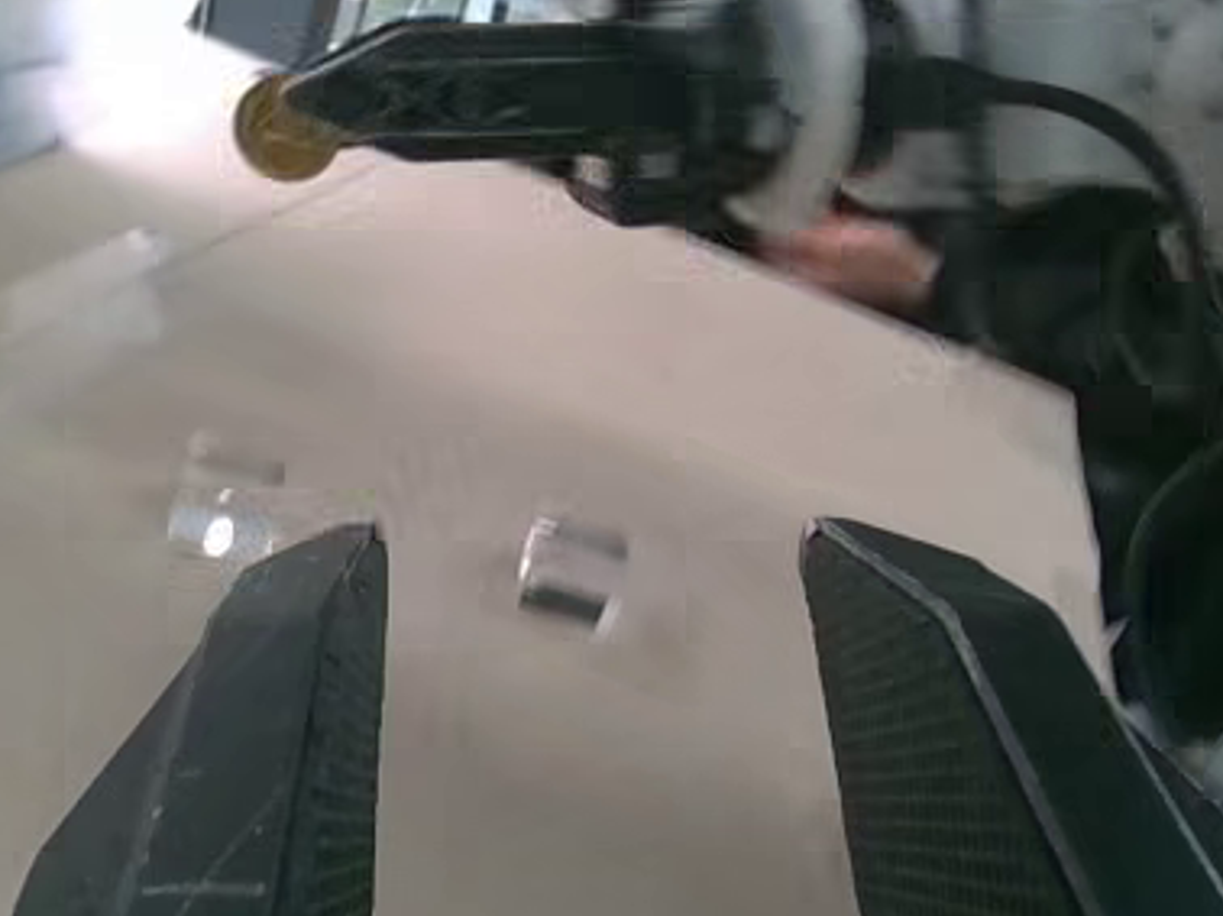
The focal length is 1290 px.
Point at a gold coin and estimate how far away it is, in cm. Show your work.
Location: (279, 140)
Opposite edges: (243, 95), (316, 172)
Apparent size = √((316 − 243)² + (172 − 95)²) = 106 px
Physical size ≈ 2.2 cm
Distance from the camera = focal length × physical size / apparent size = 1290 × 2.2 / 106 = 26.8 cm
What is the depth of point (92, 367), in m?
0.387
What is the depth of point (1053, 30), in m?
0.268
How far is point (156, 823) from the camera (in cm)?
6.5
